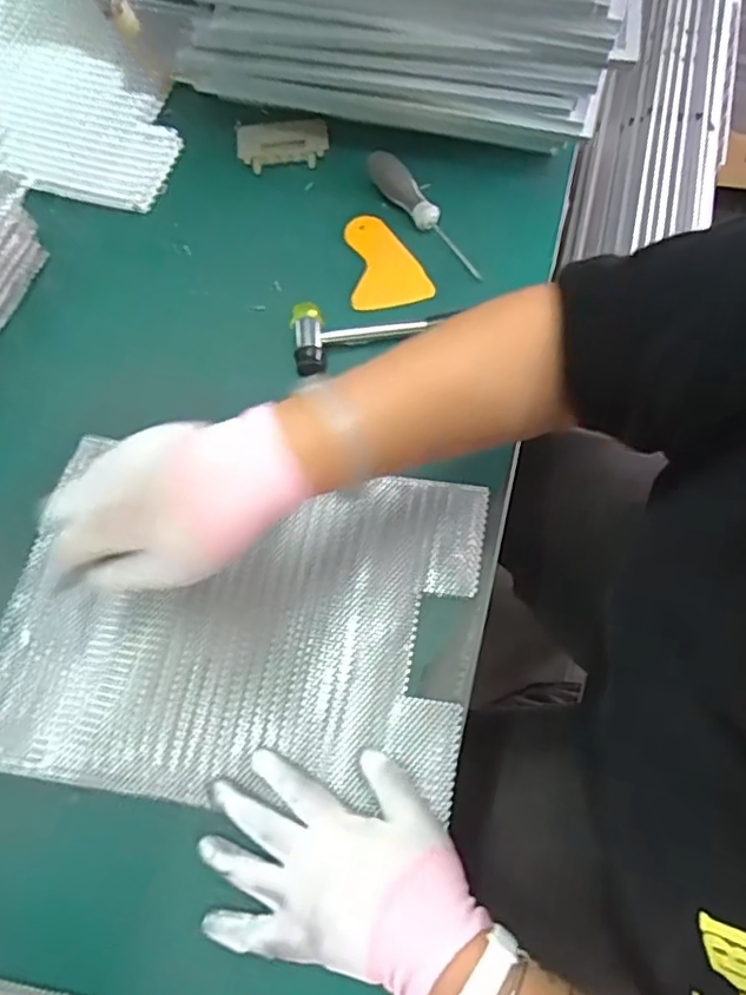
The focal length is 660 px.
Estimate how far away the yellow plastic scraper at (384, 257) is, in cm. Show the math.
Edge pixels: (369, 215), (369, 312)
Physical span across the view ≈ 8.8 cm
Span in pixels = 312 − 215 = 97 px
Depth = focal length × physical span / span in pixels = 660 × 8.8 / 97 = 59.9 cm
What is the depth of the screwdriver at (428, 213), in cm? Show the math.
Edge pixels: (374, 151), (478, 281)
Physical span across the view ≈ 15.1 cm
Span in pixels = √((478 − 374)² + (281 − 151)²) = 166 px
Depth = focal length × physical span / span in pixels = 660 × 15.1 / 166 = 60.0 cm
